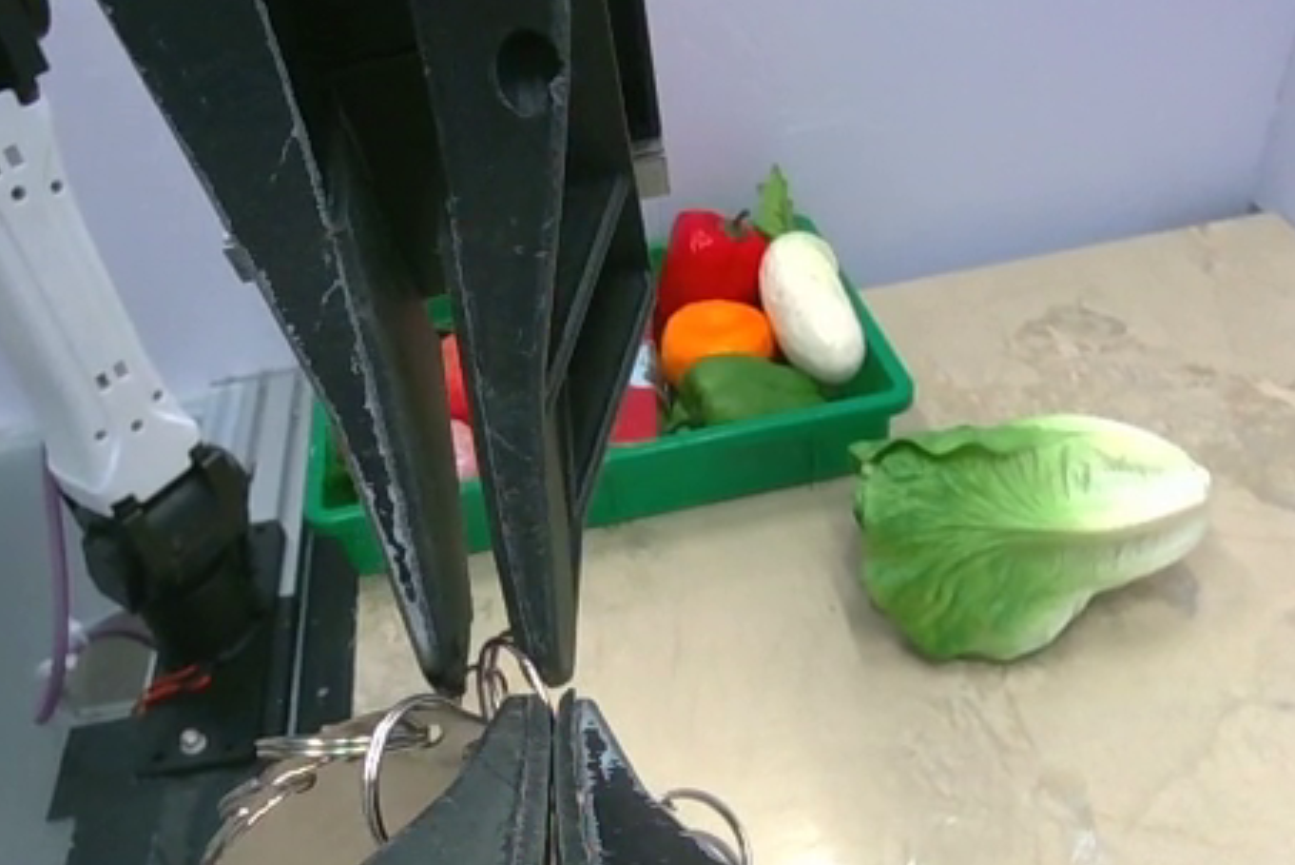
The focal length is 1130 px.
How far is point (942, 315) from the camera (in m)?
0.816
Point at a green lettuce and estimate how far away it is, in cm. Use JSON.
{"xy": [1002, 526], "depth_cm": 55.5}
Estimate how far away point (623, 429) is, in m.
0.701
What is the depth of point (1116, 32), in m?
0.773
